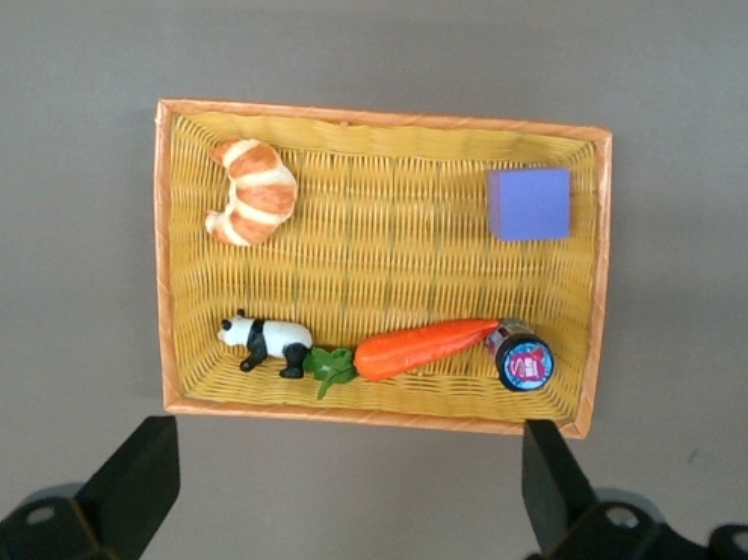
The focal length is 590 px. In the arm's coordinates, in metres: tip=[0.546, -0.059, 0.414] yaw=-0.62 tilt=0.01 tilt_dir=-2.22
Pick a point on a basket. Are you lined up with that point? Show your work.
Basket: at (387, 248)
Going straight down, the gripper lands at: (377, 254)
Gap right in the image ≈ 0.010 m
Gap up in the image ≈ 0.006 m
Image right, in the arm's axes = (cos(yaw), sin(yaw)) = (cos(-0.62), sin(-0.62)) = (0.814, -0.581)
Image up, in the arm's axes = (-sin(yaw), cos(yaw)) = (0.581, 0.814)
Move = gap right × image right + gap up × image up = 0.010 × (0.814, -0.581) + 0.006 × (0.581, 0.814) = (0.012, -0.001) m
Goal = tip + move = (0.546, -0.059) + (0.012, -0.001) = (0.558, -0.060) m
Length of the move = √(0.012² + (-0.001)²) = 0.012 m
Lined up (within 0.02 m)? 0.012 < 0.02, so yes
